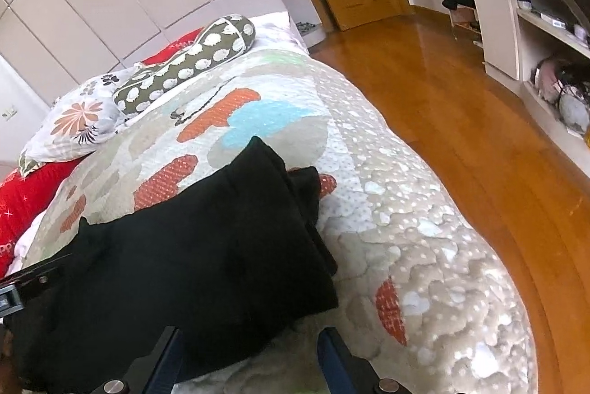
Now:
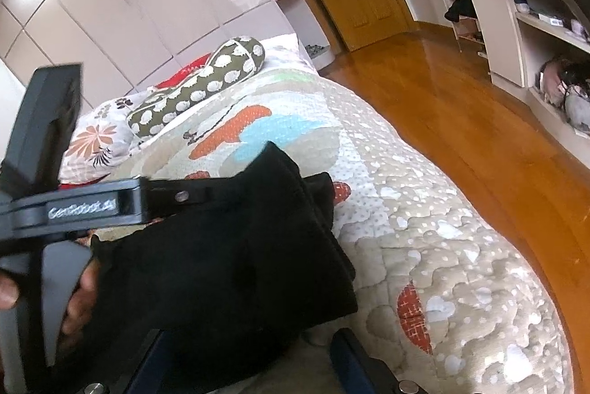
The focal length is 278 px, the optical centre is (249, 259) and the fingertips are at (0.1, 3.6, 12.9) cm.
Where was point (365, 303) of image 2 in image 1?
[345, 293]
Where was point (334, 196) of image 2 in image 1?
[320, 189]
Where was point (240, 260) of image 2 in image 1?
[229, 251]
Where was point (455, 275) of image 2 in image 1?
[431, 273]
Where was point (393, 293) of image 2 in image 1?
[372, 286]
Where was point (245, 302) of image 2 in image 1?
[233, 291]
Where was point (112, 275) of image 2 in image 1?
[103, 259]
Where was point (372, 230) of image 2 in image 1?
[355, 225]
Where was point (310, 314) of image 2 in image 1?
[295, 306]
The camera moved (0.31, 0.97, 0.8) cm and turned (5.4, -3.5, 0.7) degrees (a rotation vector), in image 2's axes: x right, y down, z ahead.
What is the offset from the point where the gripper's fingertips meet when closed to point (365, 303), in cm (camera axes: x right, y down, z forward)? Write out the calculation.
Same point in image 1: (345, 293)
Lens distortion: small
With the camera's turn undone = (345, 293) rotated by (-5.4, 3.5, -0.7) degrees = (367, 320)
Parallax in y = 320 - 303 = 17 px
Pixels from centre = 320 - 259 = 61 px
Depth = (focal length × move down - pixels from centre × move ahead) / parallax = (278 × 0.97 - 61 × 0.8) / 17 = (269.66 - 48.8) / 17 = 220.86 / 17 = 13.0 cm
Right of the camera ≈ 5.8 cm
Down from the camera ≈ 2.2 cm
From the fingertips = (right, down, depth) - fingertips = (5.8, 2.2, 13.0) - (0.1, 3.6, 12.9) = (5.7, -1.4, 0.1) cm
Between the fingers? no
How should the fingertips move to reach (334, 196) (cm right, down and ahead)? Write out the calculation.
Same point in image 1: (320, 189)
Lens distortion: small
With the camera's turn undone = (320, 189) rotated by (-5.4, 3.5, -0.7) degrees = (336, 214)
Parallax in y = 214 - 196 = 18 px
Pixels from centre = 214 - 259 = -45 px
Depth = (focal length × move down - pixels from centre × move ahead) / parallax = (278 × 0.97 - (-45) × 0.8) / 18 = (269.66 - (-36)) / 18 = 305.66 / 18 = 17.0 cm
Right of the camera ≈ 5.5 cm
Down from the camera ≈ -4.0 cm
From the fingertips = (right, down, depth) - fingertips = (5.5, -4.0, 17.0) - (0.1, 3.6, 12.9) = (5.4, -7.6, 4.1) cm
Between the fingers? no
